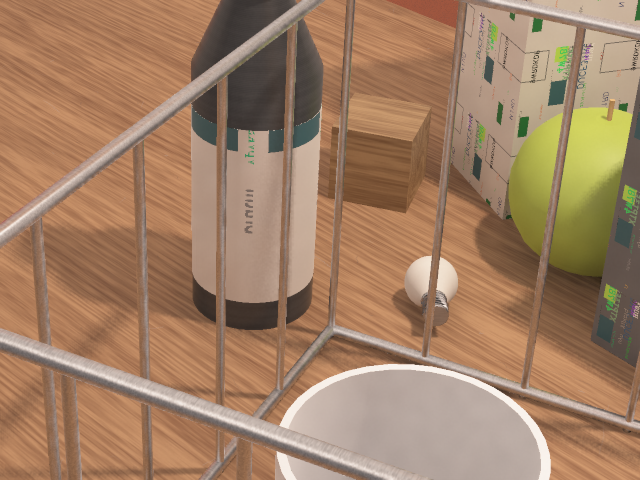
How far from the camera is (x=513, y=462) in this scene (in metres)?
0.454

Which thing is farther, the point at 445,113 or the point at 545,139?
the point at 445,113

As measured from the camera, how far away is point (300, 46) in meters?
0.551

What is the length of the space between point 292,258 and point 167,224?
10.8 cm

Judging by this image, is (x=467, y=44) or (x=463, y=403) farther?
(x=467, y=44)

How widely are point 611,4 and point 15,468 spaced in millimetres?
351

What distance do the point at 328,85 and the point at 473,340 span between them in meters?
0.264

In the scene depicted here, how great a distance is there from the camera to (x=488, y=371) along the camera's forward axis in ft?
1.933

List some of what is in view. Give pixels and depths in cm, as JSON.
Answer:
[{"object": "cube", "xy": [382, 152], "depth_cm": 68.5}]

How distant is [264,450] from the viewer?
53.9cm

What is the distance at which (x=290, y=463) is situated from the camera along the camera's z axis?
1.468ft

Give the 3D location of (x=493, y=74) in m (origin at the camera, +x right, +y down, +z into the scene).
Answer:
(0.087, -0.083, 0.682)

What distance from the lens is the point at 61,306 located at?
0.616 metres

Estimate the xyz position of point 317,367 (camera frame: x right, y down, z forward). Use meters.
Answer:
(-0.001, 0.055, 0.586)

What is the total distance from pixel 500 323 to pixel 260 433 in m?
0.350

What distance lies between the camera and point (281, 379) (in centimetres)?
56.0

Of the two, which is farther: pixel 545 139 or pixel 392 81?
pixel 392 81

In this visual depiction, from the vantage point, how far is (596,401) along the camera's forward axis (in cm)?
57.5
